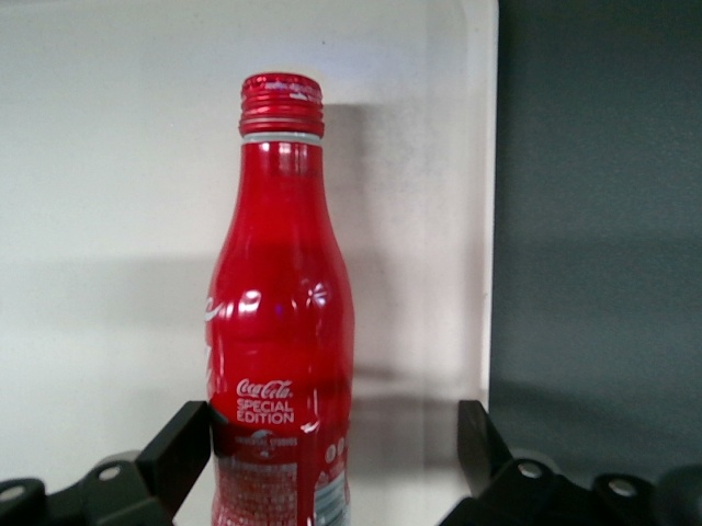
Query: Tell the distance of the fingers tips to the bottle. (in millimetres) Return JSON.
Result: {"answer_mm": 50}
